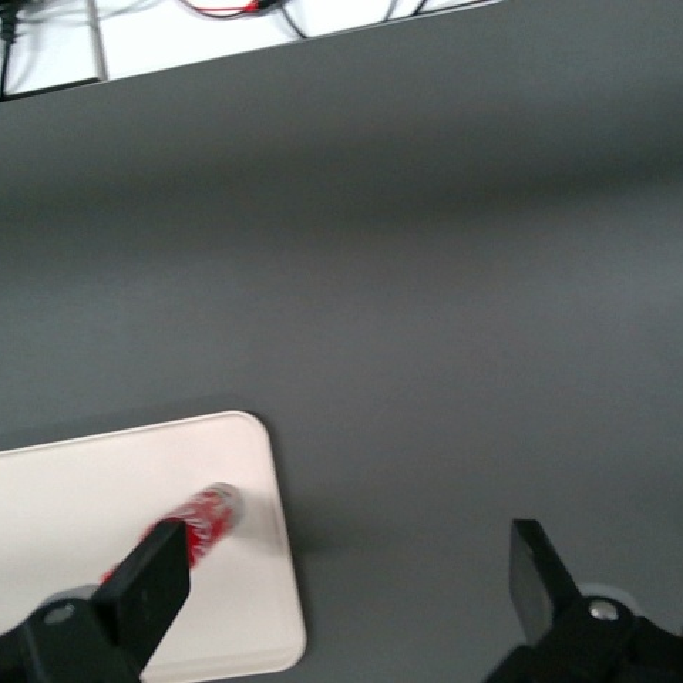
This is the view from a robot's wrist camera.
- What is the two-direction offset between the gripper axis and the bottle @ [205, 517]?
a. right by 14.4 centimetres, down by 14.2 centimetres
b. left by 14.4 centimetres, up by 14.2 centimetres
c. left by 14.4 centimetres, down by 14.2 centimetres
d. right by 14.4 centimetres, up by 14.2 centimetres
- c. left by 14.4 centimetres, down by 14.2 centimetres
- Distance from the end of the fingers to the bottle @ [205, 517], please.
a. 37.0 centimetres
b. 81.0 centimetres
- a. 37.0 centimetres
